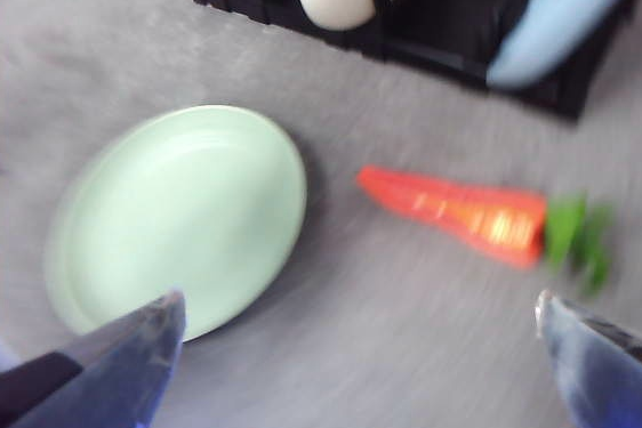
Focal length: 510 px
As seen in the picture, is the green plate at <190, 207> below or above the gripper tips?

Above.

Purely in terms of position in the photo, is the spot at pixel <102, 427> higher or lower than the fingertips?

Lower.

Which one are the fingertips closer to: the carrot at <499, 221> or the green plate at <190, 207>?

The carrot.

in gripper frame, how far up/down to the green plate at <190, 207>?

Down by 7.9 cm.

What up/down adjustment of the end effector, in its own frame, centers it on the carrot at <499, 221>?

Down by 5.2 cm.

